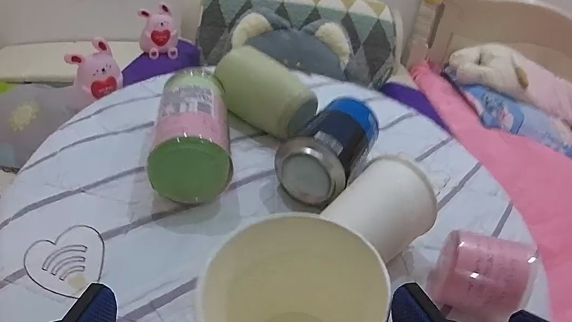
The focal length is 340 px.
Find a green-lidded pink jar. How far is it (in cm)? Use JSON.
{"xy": [191, 136], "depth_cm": 23.1}
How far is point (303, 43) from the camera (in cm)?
89.4
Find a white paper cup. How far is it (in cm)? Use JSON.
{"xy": [295, 303], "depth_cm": 18.0}
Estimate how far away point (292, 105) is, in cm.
32.2
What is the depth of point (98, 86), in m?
0.578
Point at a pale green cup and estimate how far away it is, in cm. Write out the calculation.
Location: (264, 87)
Edge pixels: (245, 122), (282, 64)
Apparent span = √((282 - 245)² + (122 - 64)²) = 69 px
Actual span ≈ 7.4 cm
Distance = focal length · actual span / apparent span = 340 · 7.4 / 69 = 36.5 cm
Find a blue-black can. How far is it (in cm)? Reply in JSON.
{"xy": [328, 153], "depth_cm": 25.0}
